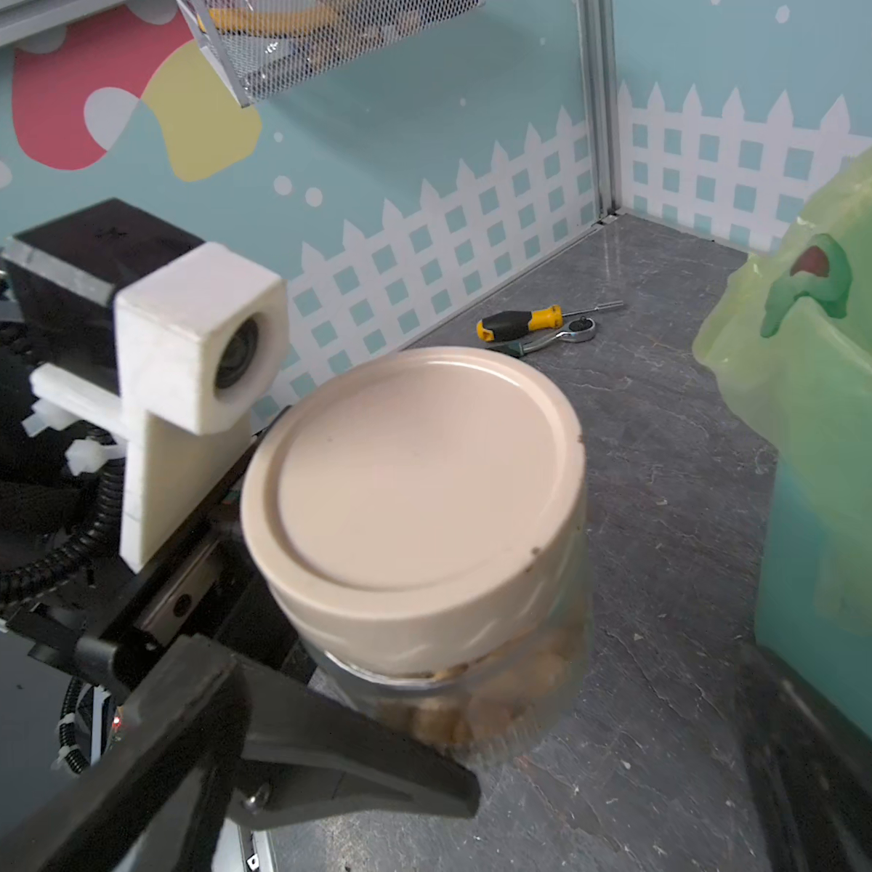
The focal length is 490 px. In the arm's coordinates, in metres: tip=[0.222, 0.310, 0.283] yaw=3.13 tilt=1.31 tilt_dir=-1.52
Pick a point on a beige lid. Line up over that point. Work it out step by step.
Beige lid: at (414, 488)
Spot straight below the gripper: (515, 757)
Gap right in the picture ≈ -0.011 m
Gap up in the picture ≈ 0.037 m
Picture right, in the arm's axes = (cos(yaw), sin(yaw)) = (cos(3.13), sin(3.13)) = (-1.000, 0.012)
Picture up, in the arm's axes = (-sin(yaw), cos(yaw)) = (-0.012, -1.000)
Move = gap right × picture right + gap up × picture up = -0.011 × (-1.000, 0.012) + 0.037 × (-0.012, -1.000) = (0.011, -0.037) m
Goal = tip + move = (0.222, 0.310) + (0.011, -0.037) = (0.233, 0.273) m
Distance to move = √(0.011² + (-0.037)²) = 0.039 m
Lined up to begin with (within 0.02 m)? 0.039 ≥ 0.02, so no
